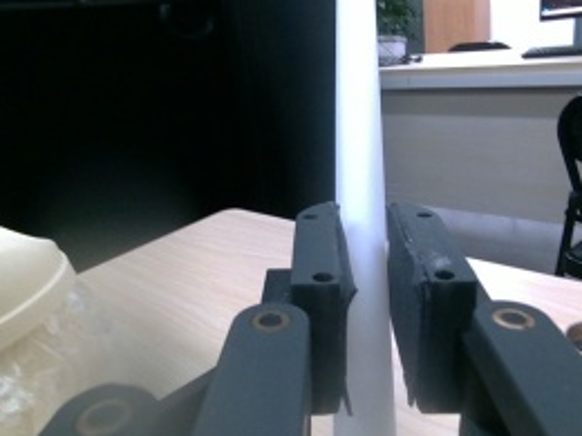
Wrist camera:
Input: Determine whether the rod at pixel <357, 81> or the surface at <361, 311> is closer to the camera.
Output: the surface at <361, 311>
